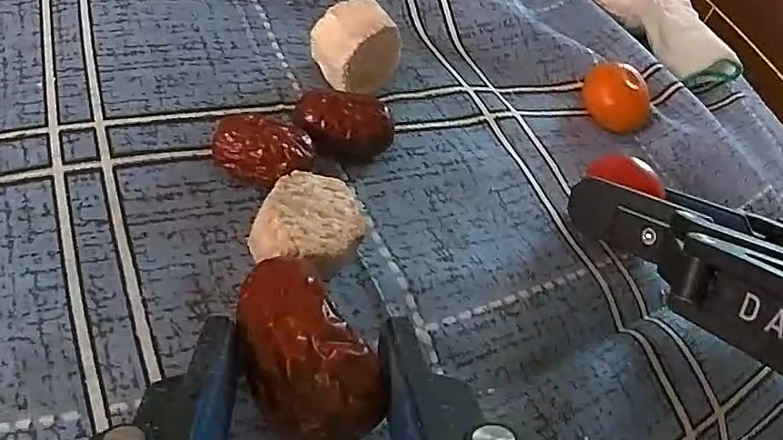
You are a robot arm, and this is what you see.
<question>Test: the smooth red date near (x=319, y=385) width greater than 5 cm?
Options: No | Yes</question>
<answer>No</answer>
